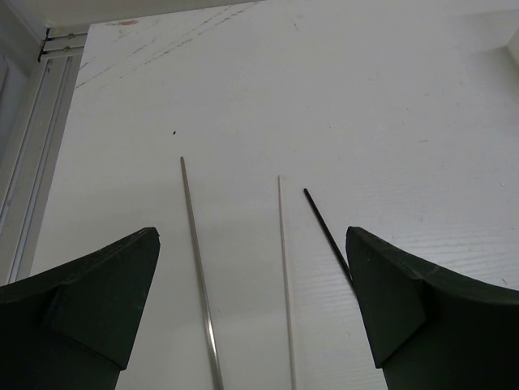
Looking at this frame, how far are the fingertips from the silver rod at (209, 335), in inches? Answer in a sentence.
The silver rod at (209, 335) is located 5.8 inches from the end effector's fingertips.
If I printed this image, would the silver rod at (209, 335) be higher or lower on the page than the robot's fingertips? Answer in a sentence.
In the image, the silver rod at (209, 335) appears lower than the robot's fingertips.
